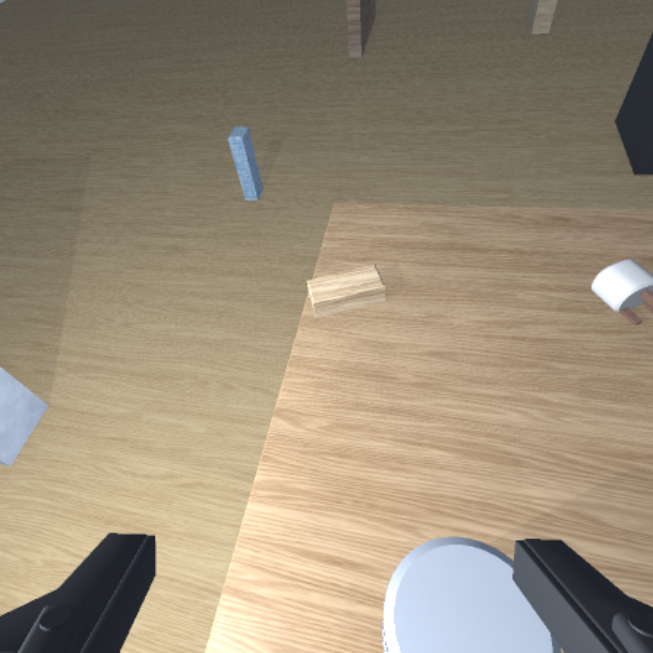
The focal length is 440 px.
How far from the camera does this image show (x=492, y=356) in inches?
15.40

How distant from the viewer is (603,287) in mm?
400

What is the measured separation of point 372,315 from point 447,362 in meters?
0.083

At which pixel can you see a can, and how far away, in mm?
[469,639], 174 mm

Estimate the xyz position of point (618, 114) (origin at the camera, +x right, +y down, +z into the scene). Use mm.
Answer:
(1089, -792, 1719)

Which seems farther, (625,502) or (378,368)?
(378,368)

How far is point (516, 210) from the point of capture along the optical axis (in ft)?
1.649

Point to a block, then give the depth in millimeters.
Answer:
[346, 290], 422 millimeters

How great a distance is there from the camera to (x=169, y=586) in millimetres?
905

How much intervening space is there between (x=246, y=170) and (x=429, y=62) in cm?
129.2

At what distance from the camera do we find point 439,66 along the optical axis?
7.224ft

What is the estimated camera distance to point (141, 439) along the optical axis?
3.654 feet

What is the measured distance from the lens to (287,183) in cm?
173.6

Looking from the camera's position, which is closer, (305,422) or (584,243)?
(305,422)

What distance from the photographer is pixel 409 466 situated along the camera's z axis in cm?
33.9

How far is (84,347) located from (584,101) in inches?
83.44

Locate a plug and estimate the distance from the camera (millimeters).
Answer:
(628, 289), 384 millimeters

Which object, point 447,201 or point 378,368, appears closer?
point 378,368

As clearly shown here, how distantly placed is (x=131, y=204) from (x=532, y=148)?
158.4cm

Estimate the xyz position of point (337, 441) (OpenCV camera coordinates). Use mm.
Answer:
(8, 92, 356)
